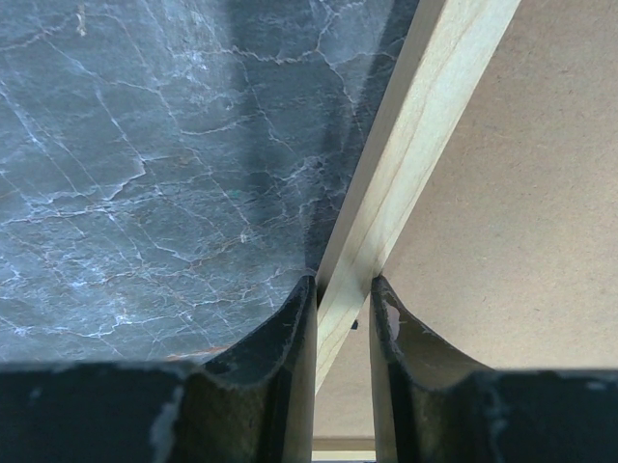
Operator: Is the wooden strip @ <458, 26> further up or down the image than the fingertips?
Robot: up
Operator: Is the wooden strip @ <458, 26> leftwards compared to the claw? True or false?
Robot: false
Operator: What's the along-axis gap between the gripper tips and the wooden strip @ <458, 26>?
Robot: about 0.9 centimetres
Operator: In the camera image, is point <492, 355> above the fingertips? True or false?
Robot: false
